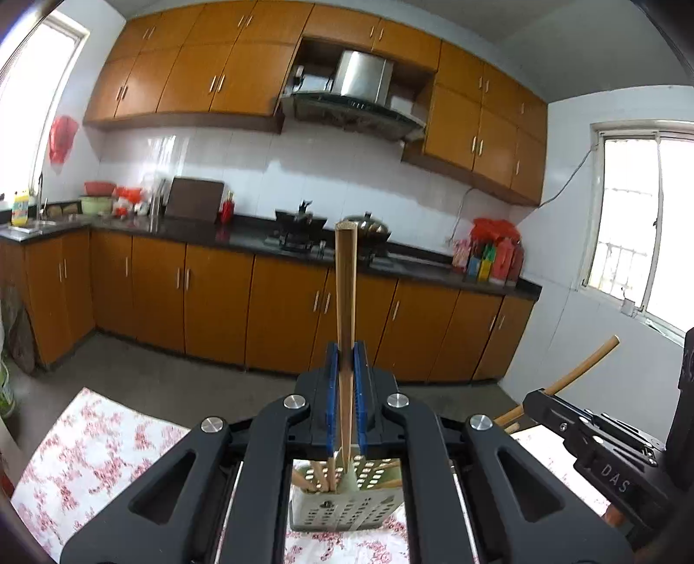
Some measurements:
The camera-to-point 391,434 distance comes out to 0.07 metres.
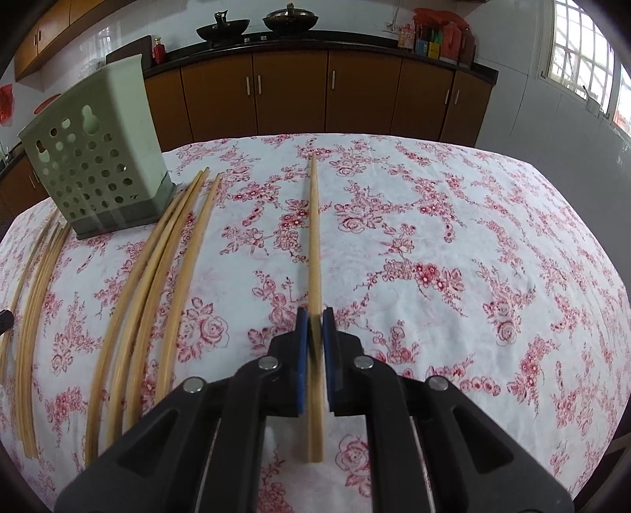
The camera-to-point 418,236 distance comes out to 0.18 metres.
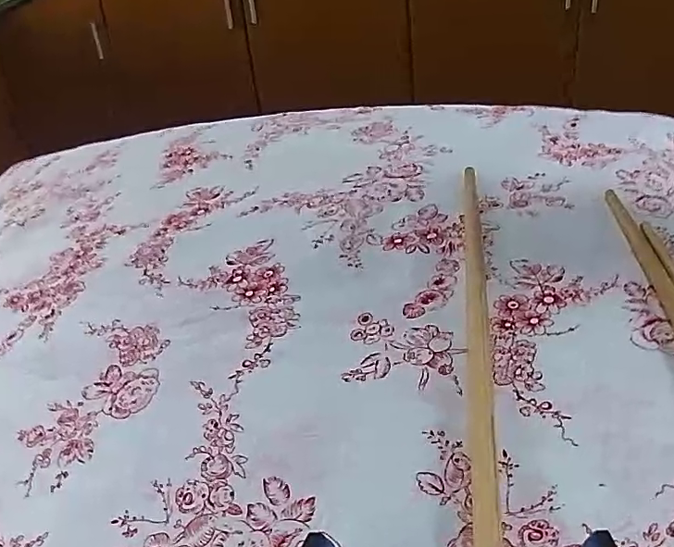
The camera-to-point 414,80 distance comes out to 1.31 metres.
